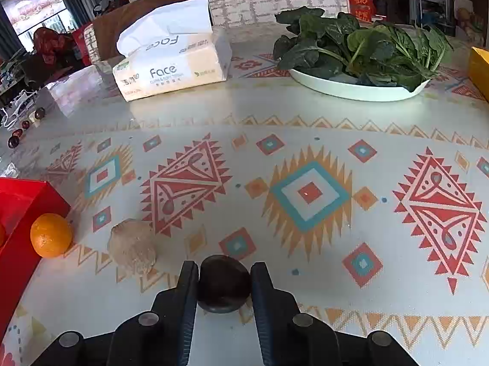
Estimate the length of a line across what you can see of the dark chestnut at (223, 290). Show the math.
True span ≈ 2.8 cm
Edge pixels: (220, 313), (228, 256)
Apparent span = √((228 - 220)² + (313 - 256)²) = 58 px
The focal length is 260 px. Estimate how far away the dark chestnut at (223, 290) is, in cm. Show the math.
Distance from the camera = focal length · true span / apparent span = 260 · 2.8 / 58 = 12.6 cm
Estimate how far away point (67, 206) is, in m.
0.213
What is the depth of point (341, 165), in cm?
16.7
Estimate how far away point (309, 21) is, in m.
0.229
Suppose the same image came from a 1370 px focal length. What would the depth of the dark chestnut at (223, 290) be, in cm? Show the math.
Distance from the camera = focal length · true span / apparent span = 1370 · 2.8 / 58 = 66.1 cm
